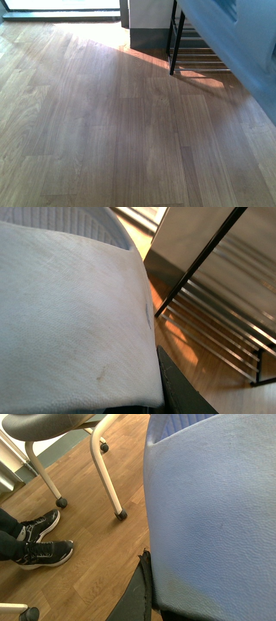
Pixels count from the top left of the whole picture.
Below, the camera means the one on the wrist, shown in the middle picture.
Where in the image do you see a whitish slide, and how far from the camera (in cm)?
[68, 319], 5.6 cm

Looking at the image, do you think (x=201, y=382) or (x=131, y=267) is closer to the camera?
(x=131, y=267)

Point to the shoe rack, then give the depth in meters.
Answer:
[202,258], 0.433 meters

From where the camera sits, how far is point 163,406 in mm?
66

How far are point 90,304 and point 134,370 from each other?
0.028 m

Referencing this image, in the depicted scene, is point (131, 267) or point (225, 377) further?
point (225, 377)

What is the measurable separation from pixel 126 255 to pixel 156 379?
0.196 feet

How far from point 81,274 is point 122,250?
0.098 feet

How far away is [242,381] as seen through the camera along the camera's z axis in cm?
69.8

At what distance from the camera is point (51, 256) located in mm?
61

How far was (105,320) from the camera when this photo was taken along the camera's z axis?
0.060m

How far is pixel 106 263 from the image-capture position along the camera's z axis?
7.1 cm

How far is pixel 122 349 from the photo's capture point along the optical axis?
0.061 meters

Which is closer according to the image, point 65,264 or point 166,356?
point 65,264

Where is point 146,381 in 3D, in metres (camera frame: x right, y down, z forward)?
(0.003, 0.027, 0.067)

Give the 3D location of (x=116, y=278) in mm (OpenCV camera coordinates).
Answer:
(-9, -14, 71)

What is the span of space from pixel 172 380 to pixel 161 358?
0.014 metres

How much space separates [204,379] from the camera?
641 mm

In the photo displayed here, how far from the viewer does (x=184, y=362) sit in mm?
655
